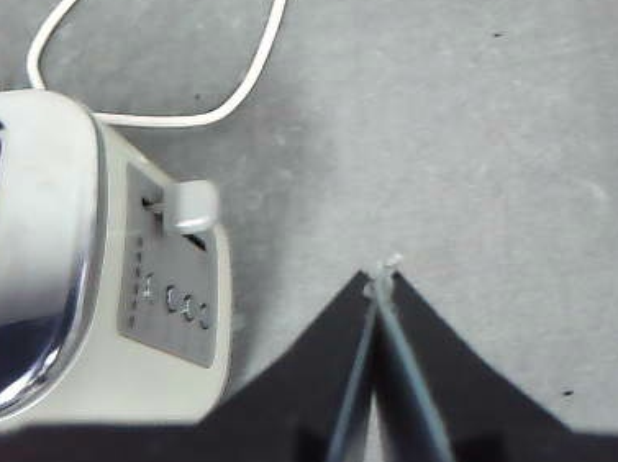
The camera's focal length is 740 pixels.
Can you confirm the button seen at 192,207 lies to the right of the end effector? No.
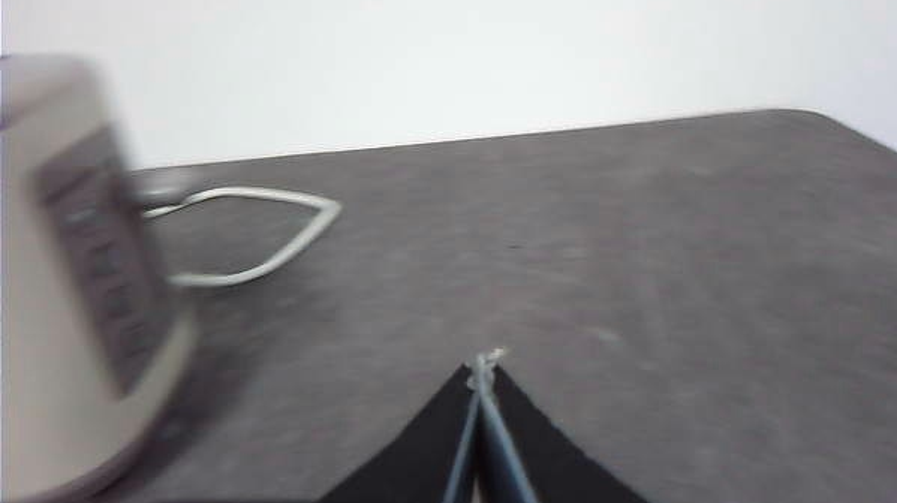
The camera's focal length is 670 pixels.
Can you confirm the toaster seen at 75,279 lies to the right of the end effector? No.
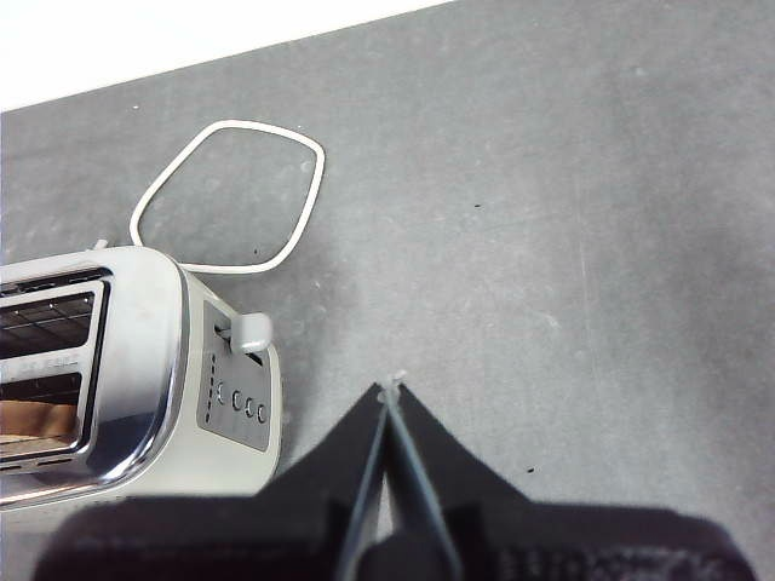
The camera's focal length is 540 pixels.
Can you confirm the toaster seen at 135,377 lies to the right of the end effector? No.
